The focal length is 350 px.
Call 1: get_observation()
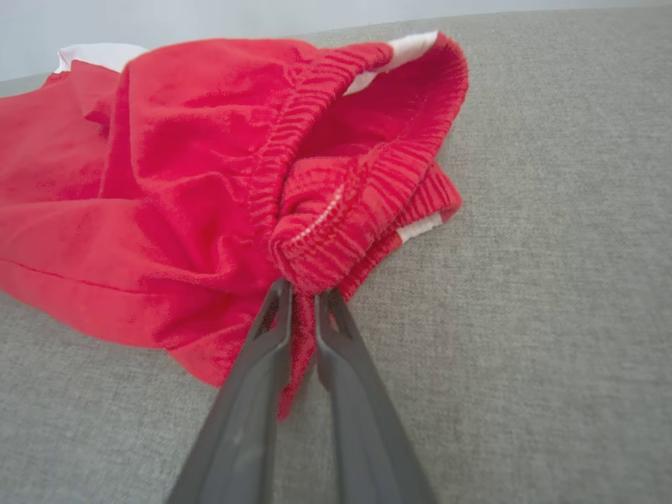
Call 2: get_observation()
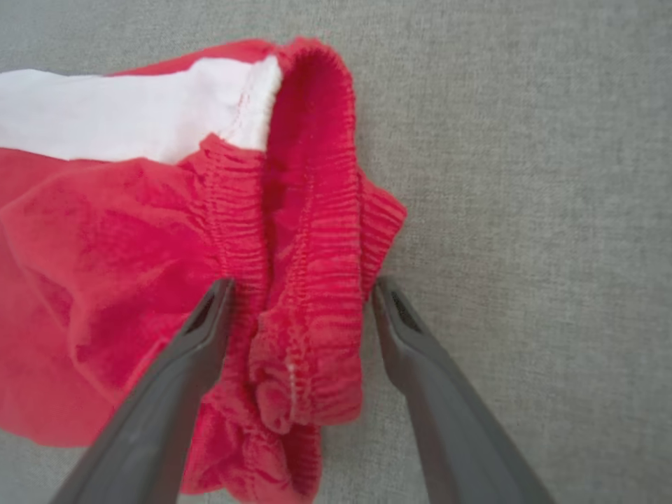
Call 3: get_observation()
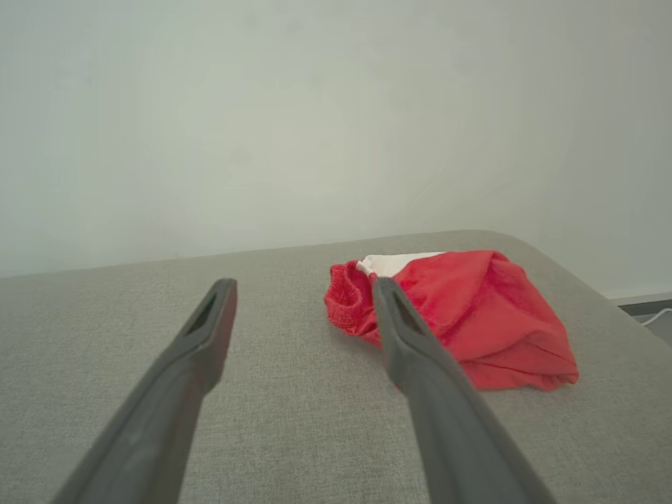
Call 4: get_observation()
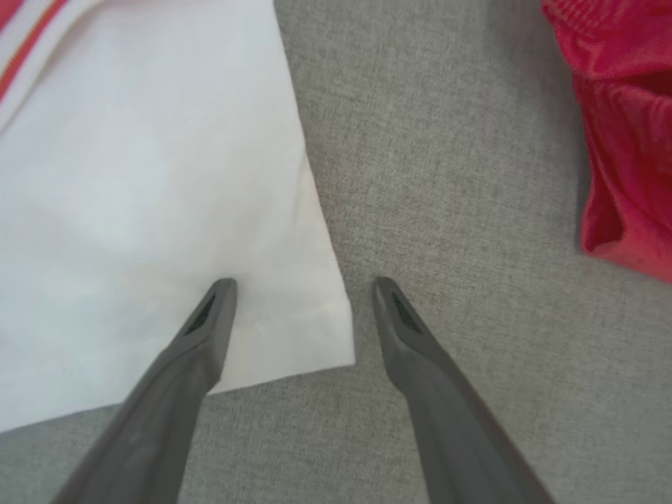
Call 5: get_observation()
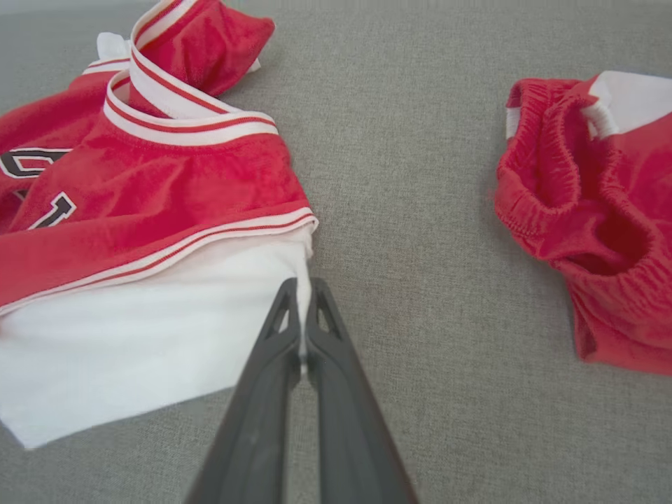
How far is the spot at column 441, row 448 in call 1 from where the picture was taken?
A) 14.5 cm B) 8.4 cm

B) 8.4 cm

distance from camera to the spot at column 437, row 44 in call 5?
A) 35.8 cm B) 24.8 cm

B) 24.8 cm

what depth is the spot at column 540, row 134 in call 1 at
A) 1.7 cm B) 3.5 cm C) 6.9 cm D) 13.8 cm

D) 13.8 cm

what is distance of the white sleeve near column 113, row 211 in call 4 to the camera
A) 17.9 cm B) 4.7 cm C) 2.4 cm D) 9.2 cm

D) 9.2 cm

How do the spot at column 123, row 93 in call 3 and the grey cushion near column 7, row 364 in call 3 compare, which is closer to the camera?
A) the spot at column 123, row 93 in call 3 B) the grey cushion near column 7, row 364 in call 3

B) the grey cushion near column 7, row 364 in call 3

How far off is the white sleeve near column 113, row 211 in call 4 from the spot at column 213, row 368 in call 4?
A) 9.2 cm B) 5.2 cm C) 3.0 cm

B) 5.2 cm

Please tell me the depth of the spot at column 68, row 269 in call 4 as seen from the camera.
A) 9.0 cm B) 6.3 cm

A) 9.0 cm

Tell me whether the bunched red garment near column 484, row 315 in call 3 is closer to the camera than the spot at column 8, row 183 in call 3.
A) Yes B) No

A) Yes

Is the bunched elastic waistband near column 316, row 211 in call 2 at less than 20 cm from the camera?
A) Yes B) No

A) Yes

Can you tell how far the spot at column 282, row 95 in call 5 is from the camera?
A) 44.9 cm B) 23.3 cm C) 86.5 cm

B) 23.3 cm

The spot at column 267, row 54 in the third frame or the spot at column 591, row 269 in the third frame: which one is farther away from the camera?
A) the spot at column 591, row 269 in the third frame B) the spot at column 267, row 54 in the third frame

A) the spot at column 591, row 269 in the third frame

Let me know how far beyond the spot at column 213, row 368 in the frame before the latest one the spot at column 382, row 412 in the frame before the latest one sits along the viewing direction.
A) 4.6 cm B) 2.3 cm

B) 2.3 cm

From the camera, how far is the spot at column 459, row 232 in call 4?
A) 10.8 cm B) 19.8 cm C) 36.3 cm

A) 10.8 cm

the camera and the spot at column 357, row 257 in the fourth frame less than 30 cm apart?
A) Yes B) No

A) Yes

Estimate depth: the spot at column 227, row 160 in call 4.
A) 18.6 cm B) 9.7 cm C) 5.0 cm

B) 9.7 cm

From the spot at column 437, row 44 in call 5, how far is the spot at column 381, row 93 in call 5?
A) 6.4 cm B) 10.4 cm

A) 6.4 cm

